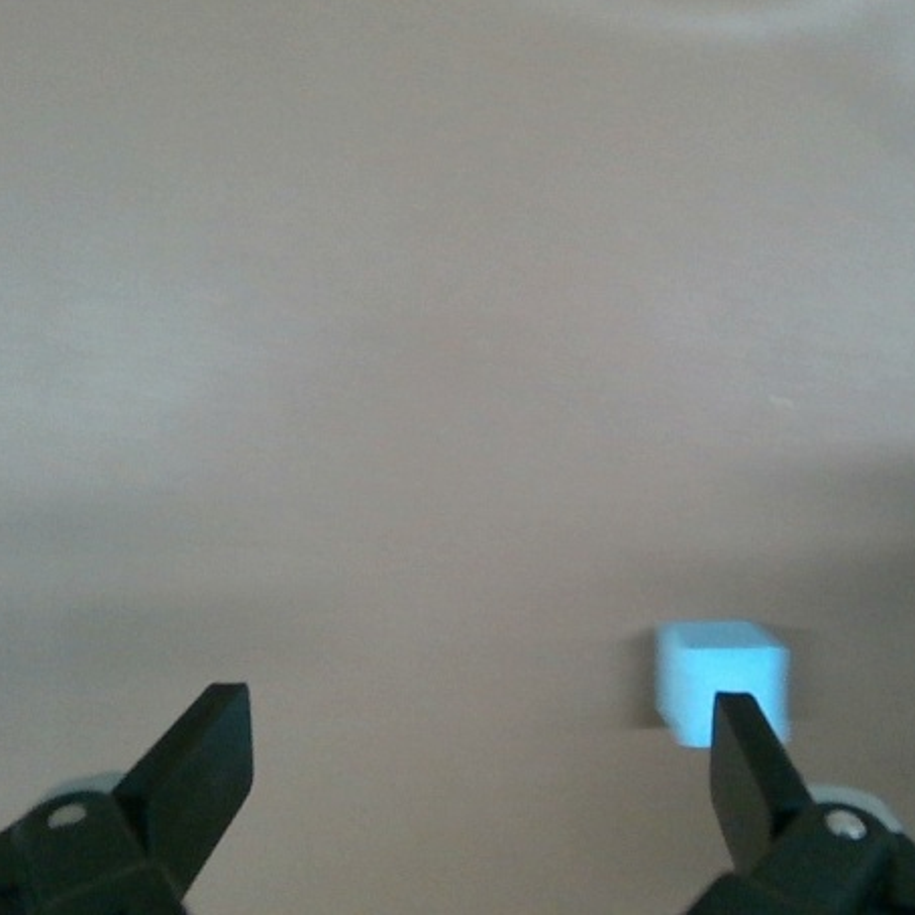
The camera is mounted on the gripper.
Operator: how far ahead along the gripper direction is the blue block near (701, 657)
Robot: 29.4 centimeters
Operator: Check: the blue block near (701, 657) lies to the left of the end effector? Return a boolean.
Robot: false
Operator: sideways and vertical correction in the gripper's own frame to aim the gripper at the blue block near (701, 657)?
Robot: 11.1 centimeters right; 9.4 centimeters down
